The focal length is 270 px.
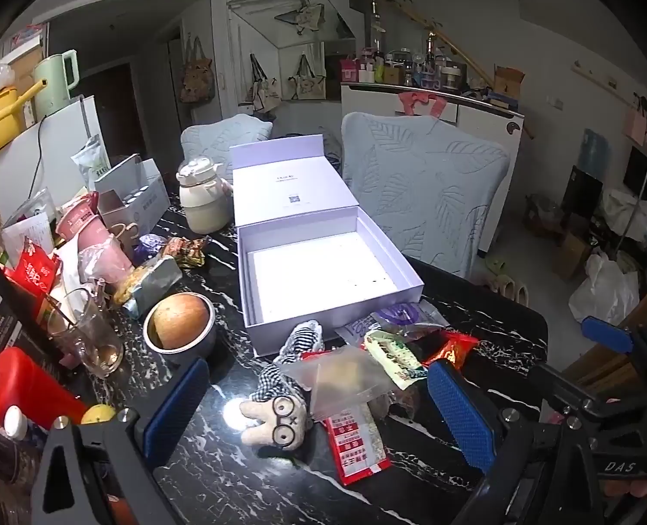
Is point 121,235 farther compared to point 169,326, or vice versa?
point 121,235

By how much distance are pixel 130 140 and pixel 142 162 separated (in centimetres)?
326.3

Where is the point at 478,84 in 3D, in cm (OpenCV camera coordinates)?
(96.4, -112.0, 115.8)

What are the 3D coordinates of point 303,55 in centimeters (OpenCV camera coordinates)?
(-16.7, -200.8, 197.5)

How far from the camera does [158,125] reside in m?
2.623

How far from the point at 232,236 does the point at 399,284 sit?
0.345 metres

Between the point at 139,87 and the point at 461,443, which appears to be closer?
the point at 461,443

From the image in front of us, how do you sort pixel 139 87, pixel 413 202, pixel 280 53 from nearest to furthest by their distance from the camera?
pixel 413 202, pixel 280 53, pixel 139 87

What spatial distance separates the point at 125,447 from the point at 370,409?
0.795 feet

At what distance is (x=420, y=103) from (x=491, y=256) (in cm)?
113.0

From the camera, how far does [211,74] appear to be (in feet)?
5.160

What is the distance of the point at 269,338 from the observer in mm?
290

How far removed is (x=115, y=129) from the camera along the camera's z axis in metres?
2.379

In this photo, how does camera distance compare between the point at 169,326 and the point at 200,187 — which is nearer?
the point at 169,326

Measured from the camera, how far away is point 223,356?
0.307 m

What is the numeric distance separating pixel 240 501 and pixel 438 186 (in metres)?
0.707

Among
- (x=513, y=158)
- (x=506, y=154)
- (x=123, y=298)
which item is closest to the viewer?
(x=123, y=298)

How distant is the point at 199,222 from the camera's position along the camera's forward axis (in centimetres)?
50.2

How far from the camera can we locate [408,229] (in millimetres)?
656

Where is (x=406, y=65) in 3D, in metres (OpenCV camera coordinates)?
(0.547, -1.292, 1.318)

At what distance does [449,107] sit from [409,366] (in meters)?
1.518

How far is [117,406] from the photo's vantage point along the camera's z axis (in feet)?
0.758

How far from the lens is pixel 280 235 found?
469 mm
